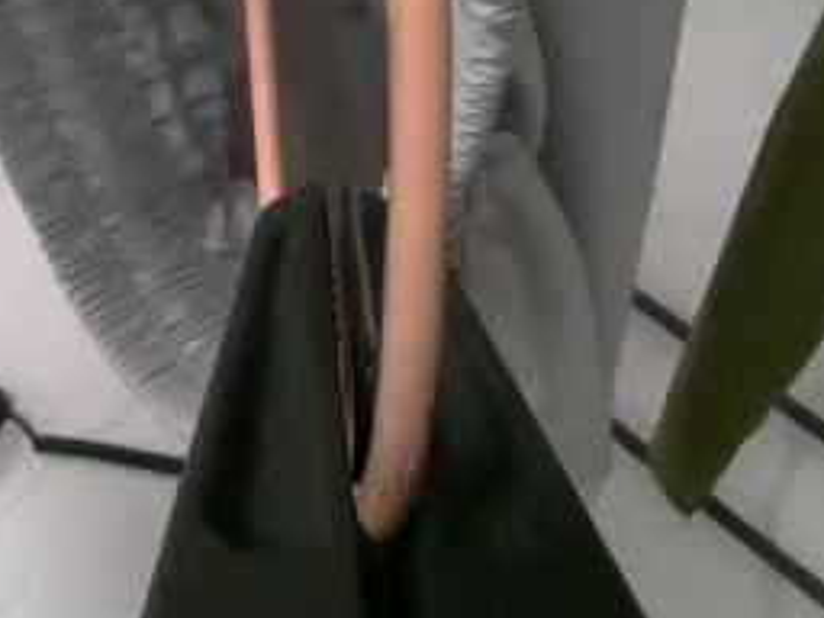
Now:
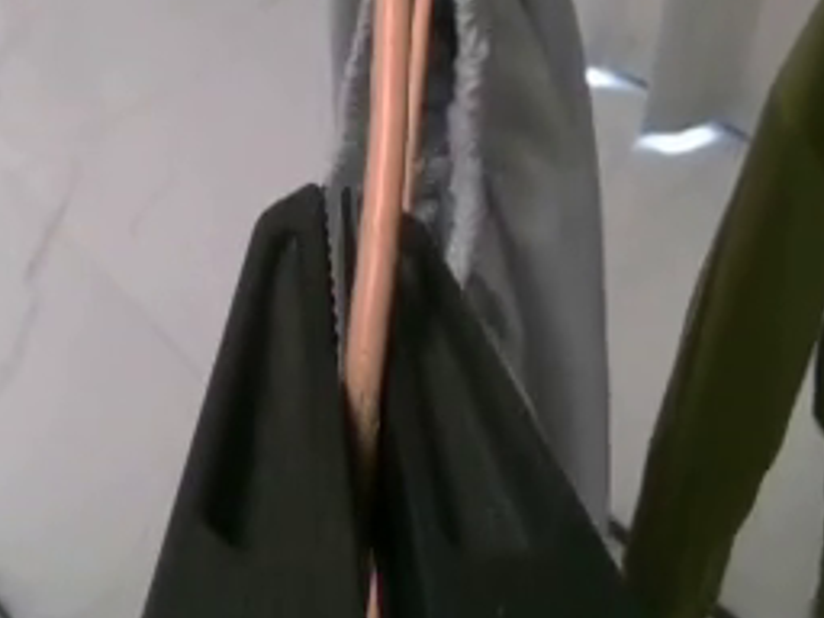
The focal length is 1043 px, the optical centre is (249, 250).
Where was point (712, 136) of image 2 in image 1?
out of view
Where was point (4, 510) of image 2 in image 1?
[16, 323]
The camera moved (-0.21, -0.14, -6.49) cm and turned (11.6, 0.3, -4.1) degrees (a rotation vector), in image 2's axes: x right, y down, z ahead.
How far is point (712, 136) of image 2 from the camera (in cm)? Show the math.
Match in image 1: out of view, so can't triangulate
Depth by eye ≈ 162.1 cm
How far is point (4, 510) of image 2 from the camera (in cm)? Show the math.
Match in image 1: (16, 323)
Lens distortion: small
With the camera's turn undone = (16, 323) rotated by (-11.6, -0.3, 4.1) degrees = (-10, 523)
Parallax in x = -10 - 4 = -14 px
Pixels from centre = -10 - 249 = -259 px
Depth = (focal length * move right - pixels from centre * move ahead) / parallax = (1043 * (-0.21) - (-259) * (-6.49)) / (-14) = (-219.03 - 1680.91) / (-14) = -1899.94 / (-14) = 135.7 cm
